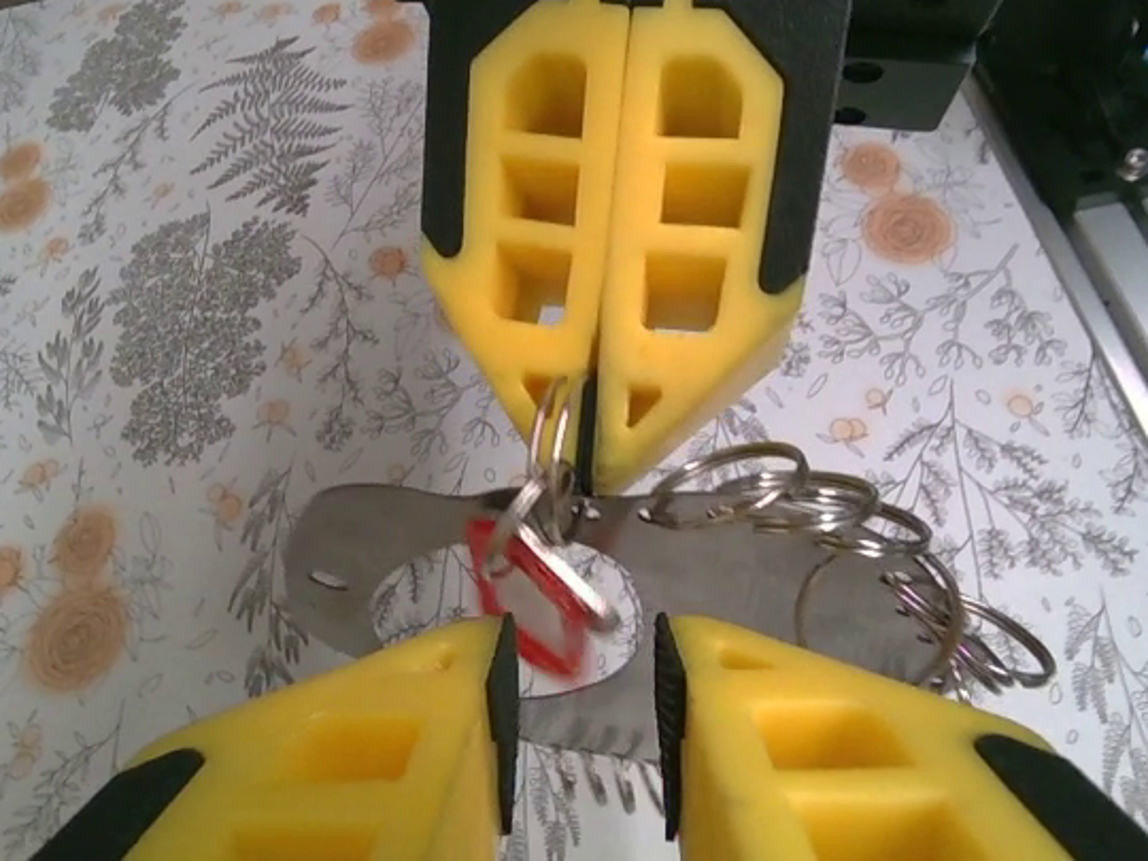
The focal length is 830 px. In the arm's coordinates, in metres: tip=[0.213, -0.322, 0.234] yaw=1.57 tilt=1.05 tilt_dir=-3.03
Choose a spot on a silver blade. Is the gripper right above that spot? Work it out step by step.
Silver blade: pixel (702, 583)
Going straight down, the gripper lands at: (706, 811)
Gap right in the picture ≈ 0.012 m
Gap up in the picture ≈ 0.017 m
Picture right, in the arm's axes = (cos(yaw), sin(yaw)) = (cos(1.57), sin(1.57)) = (0.001, 1.000)
Picture up, in the arm's axes = (-sin(yaw), cos(yaw)) = (-1.000, 0.001)
Move = gap right × picture right + gap up × picture up = 0.012 × (0.001, 1.000) + 0.017 × (-1.000, 0.001) = (-0.017, 0.012) m
Target = tip + move = (0.213, -0.322) + (-0.017, 0.012) = (0.196, -0.310) m
Distance to move = √((-0.017)² + 0.012²) = 0.021 m
Lined up (within 0.02 m)? 0.021 ≥ 0.02, so no
